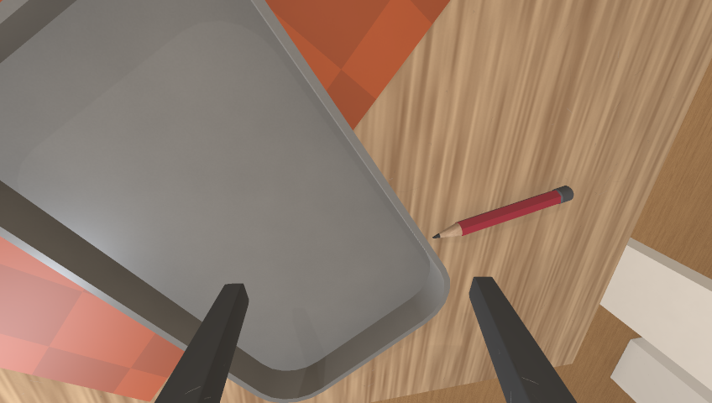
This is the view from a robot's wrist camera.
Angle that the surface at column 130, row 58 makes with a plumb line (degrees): 90
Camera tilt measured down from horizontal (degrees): 62
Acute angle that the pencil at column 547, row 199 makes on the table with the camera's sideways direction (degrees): 13
